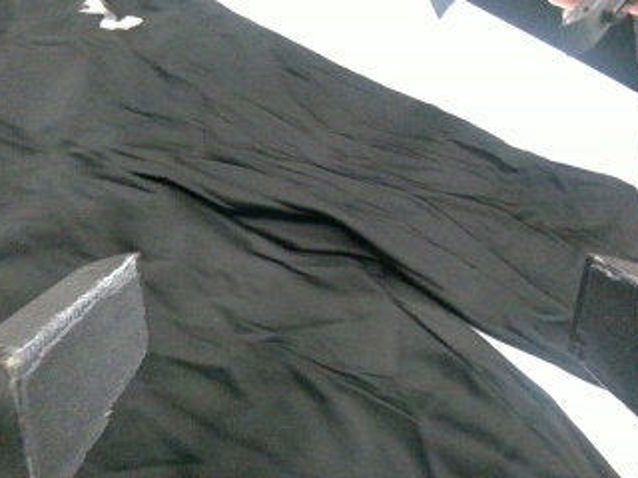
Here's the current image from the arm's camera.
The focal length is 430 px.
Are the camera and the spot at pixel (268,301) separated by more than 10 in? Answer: No
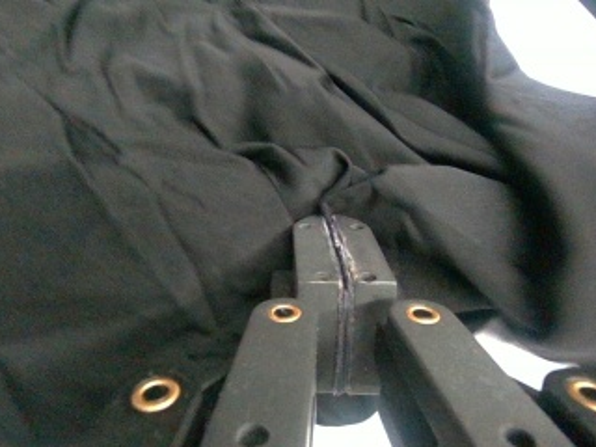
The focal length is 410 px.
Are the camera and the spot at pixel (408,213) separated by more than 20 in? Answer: No
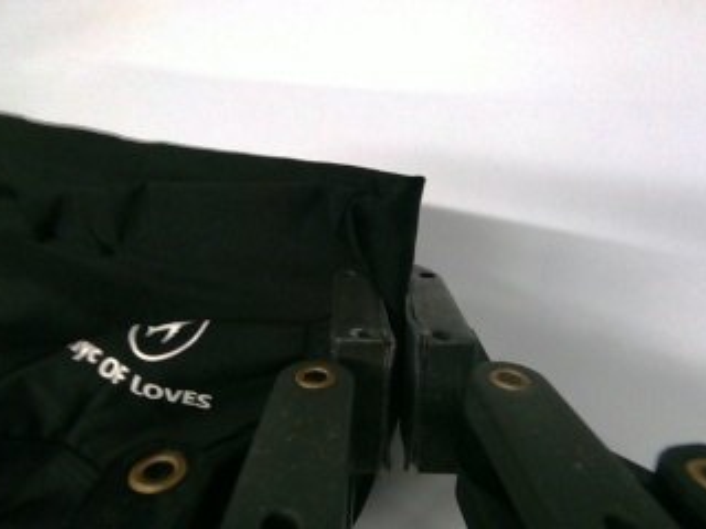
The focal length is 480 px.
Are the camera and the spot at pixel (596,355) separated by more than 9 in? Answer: No
